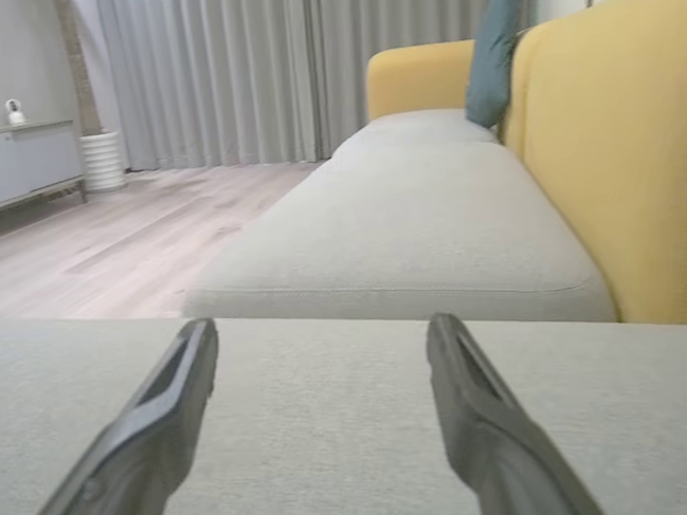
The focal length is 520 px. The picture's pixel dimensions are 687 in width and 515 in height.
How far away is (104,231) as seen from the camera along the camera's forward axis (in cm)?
241.2

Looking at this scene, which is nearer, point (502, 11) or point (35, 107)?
point (502, 11)

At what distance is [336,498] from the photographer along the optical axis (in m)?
0.26

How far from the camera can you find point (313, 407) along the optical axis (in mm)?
331

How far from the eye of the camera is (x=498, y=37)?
1.74 m

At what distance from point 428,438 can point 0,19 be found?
364.3 cm

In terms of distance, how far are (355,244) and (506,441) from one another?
2.130 feet

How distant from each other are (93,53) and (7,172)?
1.56 metres

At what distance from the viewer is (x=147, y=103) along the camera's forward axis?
157.28 inches

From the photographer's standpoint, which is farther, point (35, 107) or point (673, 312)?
point (35, 107)

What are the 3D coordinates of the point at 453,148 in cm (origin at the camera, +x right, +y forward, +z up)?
(29.3, 143.8, 29.0)

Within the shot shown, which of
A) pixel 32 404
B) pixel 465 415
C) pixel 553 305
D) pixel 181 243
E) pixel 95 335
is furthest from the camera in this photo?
pixel 181 243

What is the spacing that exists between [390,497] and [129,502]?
0.21 metres

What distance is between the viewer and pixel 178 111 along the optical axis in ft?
13.04

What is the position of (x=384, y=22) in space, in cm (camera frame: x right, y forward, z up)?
(26.7, 355.3, 154.3)

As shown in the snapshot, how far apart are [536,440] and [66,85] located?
402.8cm

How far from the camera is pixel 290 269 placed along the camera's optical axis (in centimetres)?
69.5

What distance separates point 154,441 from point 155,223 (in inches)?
99.79

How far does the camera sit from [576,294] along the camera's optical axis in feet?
2.05

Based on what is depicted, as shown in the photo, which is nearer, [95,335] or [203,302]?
[95,335]

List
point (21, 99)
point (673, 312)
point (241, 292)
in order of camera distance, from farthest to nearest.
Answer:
point (21, 99) > point (241, 292) > point (673, 312)

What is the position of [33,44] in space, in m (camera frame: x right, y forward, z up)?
(-1.920, 3.184, 1.318)

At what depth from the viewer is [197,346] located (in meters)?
0.10
